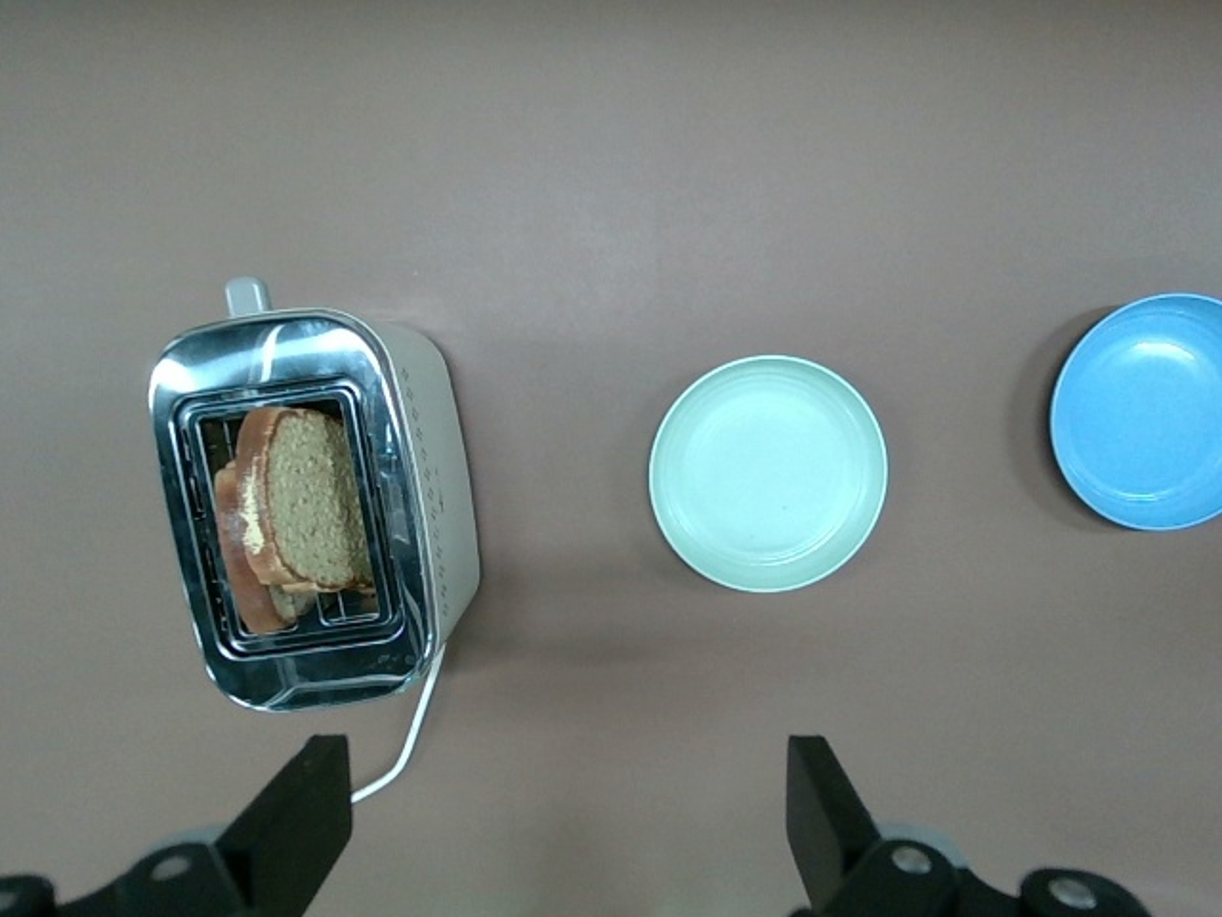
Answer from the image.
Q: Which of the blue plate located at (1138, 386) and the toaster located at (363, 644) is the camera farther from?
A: blue plate
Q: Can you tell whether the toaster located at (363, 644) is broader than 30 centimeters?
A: no
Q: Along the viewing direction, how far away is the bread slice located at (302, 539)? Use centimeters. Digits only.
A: 42.1
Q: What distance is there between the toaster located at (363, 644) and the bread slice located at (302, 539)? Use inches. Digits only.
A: 3.4
